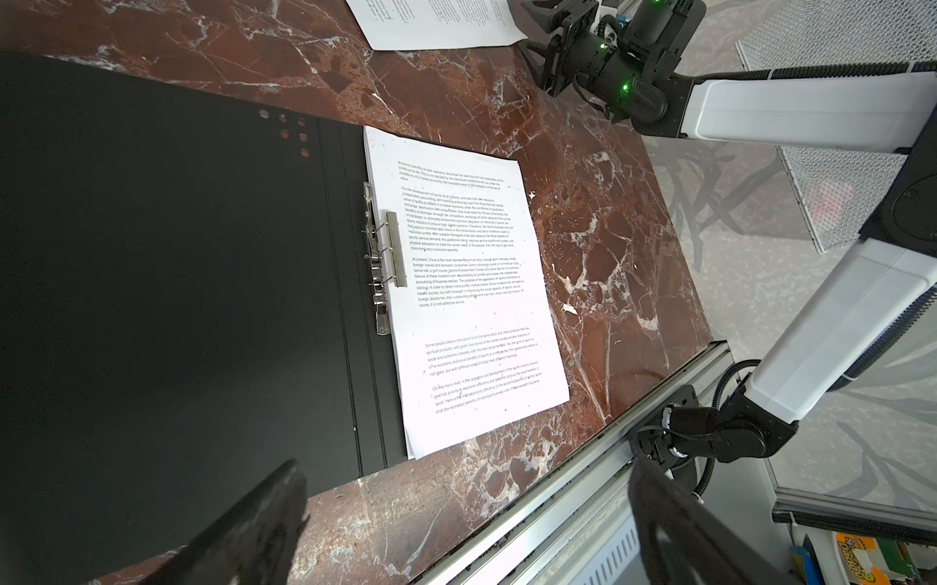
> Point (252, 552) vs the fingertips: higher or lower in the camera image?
lower
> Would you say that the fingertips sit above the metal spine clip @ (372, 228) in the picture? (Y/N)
N
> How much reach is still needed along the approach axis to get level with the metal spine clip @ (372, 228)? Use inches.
9.7
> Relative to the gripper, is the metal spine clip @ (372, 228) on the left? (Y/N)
Y
